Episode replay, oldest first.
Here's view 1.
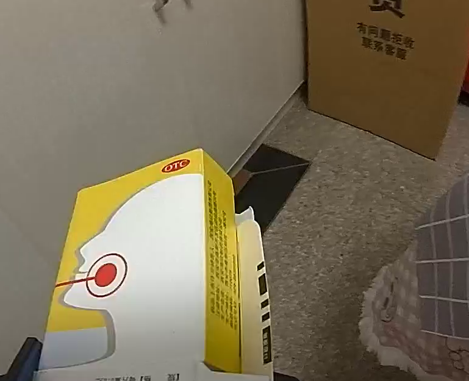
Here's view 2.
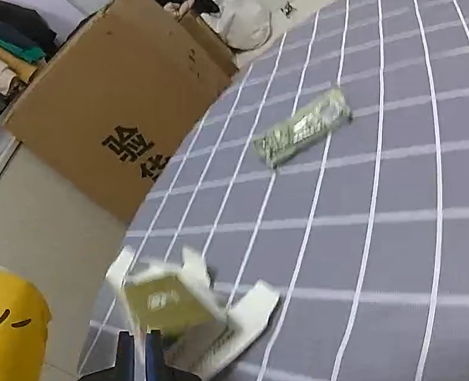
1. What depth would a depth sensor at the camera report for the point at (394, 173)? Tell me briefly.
Somewhere near 0.173 metres.
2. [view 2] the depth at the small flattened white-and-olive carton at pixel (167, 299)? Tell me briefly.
Roughly 0.162 metres.
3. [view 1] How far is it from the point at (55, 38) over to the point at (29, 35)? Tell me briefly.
Just about 0.037 metres.
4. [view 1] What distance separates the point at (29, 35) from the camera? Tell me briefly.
Roughly 0.351 metres.
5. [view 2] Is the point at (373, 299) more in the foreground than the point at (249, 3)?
yes
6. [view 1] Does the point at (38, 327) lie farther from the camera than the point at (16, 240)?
yes
